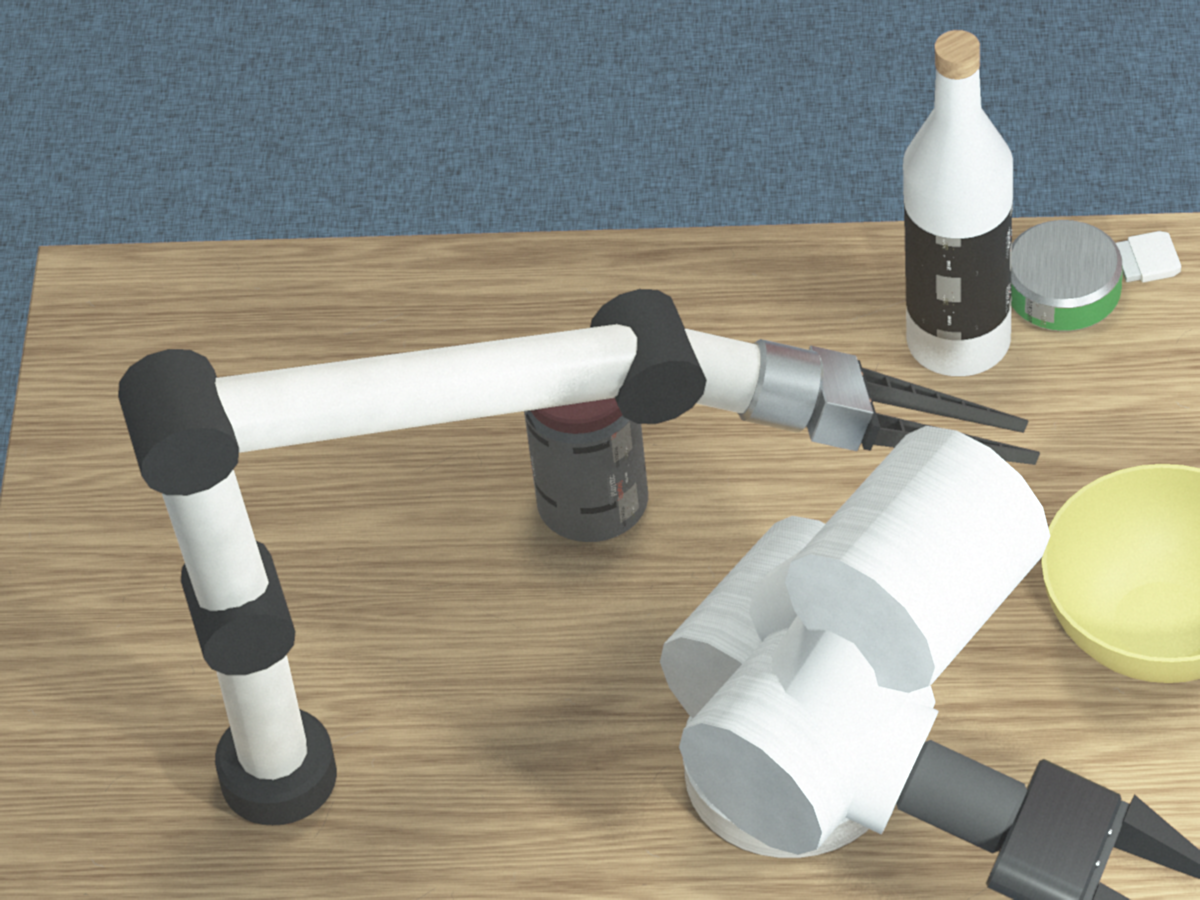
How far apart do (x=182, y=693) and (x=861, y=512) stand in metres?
0.615

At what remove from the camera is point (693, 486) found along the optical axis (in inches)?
111.77

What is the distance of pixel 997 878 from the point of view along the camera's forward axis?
2.403 metres

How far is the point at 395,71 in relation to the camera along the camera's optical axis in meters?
4.014

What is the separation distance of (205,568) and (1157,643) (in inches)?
26.49

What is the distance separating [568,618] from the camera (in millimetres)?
2773

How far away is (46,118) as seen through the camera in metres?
4.008

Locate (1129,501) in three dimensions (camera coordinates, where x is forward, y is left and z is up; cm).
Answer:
(274.5, -36.5, -3.6)

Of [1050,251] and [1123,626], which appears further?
[1050,251]

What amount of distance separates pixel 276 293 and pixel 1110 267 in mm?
621

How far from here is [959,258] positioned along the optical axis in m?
2.785

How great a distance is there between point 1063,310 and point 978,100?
235 mm

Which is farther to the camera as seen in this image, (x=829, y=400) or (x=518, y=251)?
(x=518, y=251)

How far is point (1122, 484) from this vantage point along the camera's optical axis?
2735 mm

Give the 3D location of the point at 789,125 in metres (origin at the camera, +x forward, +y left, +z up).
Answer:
(3.927, -0.187, 0.320)

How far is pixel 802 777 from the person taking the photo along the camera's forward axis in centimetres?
240.0

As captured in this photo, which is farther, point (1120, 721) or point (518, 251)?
point (518, 251)

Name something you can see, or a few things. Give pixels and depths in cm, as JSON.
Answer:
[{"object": "jar", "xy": [587, 469], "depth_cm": 274.3}, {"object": "can", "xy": [1065, 275], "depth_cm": 289.2}]
